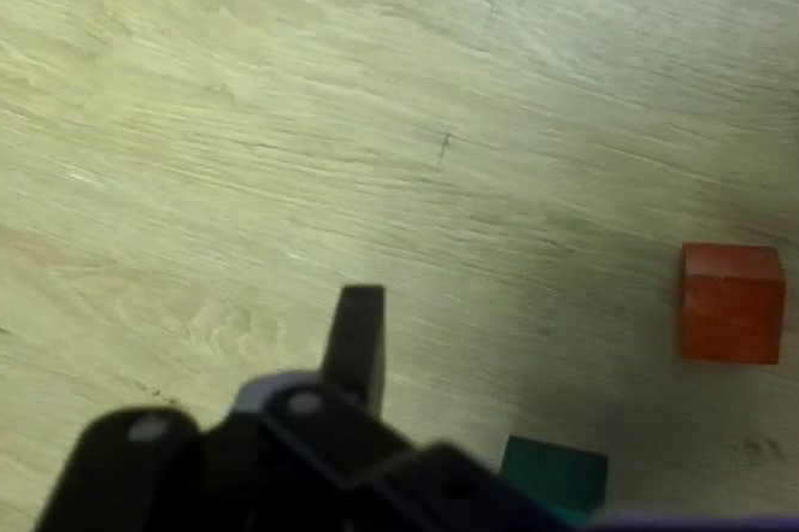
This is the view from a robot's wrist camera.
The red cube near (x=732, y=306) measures four centimetres across.
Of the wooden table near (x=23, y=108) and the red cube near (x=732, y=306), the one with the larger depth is the wooden table.
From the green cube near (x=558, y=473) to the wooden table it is thirty-two centimetres.
